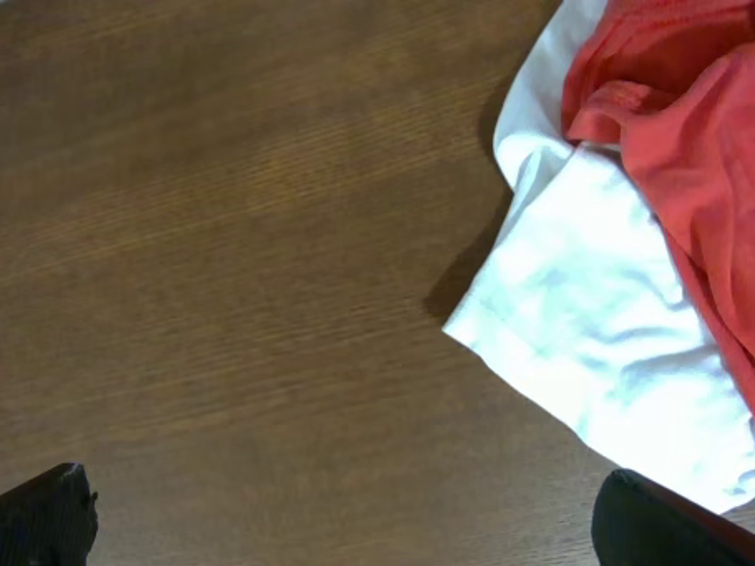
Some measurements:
Forward gap along the tool axis between gripper tips and the cloth at (725, 83)? Roughly is fine. Tell me briefly.
Close to 150 mm.
Could you tell me the side and height adjustment to line the gripper up with the cloth at (725, 83)? Roughly is fine. Tell me briefly.
146 mm right and 61 mm up.
How much farther forward along the gripper's axis is the white garment at (574, 316) than the fingertips? Roughly is fine. Tell me briefly.
Approximately 139 mm.
Do we move right or left to line up with the white garment at (574, 316)? Answer in a sentence.
I'd say right.
